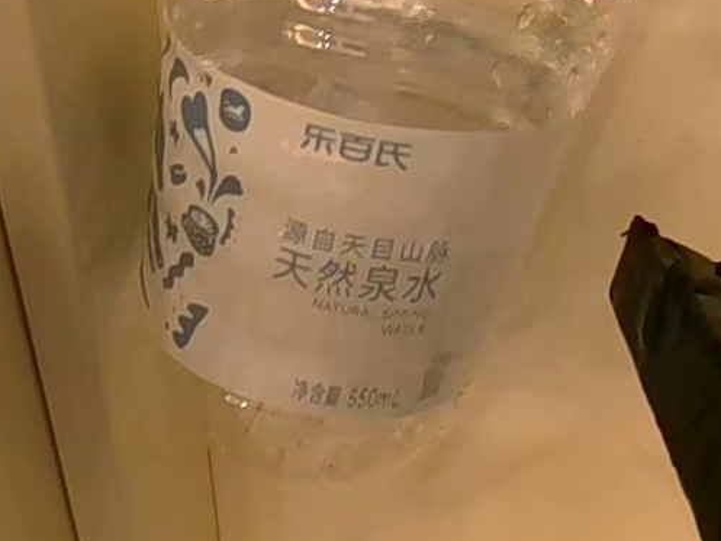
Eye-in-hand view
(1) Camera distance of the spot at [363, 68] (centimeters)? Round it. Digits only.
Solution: 14
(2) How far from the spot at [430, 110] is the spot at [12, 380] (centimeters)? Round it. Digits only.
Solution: 9
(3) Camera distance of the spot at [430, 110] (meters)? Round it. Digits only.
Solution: 0.14
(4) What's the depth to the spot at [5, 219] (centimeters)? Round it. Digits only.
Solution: 16
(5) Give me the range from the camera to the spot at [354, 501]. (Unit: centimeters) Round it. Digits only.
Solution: 29
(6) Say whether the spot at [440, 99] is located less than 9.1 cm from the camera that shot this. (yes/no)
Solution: no
